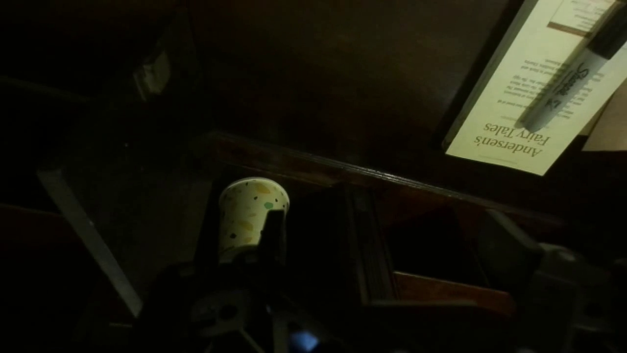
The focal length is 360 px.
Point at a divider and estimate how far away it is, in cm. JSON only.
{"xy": [370, 245], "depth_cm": 37.2}
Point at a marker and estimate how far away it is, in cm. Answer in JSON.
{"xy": [563, 86], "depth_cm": 33.9}
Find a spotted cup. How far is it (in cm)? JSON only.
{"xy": [251, 210], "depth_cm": 39.2}
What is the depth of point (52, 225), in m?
0.28
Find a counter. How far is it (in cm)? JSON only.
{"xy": [333, 83], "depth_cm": 36.0}
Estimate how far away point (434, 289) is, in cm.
37.5
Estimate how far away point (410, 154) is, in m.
0.43
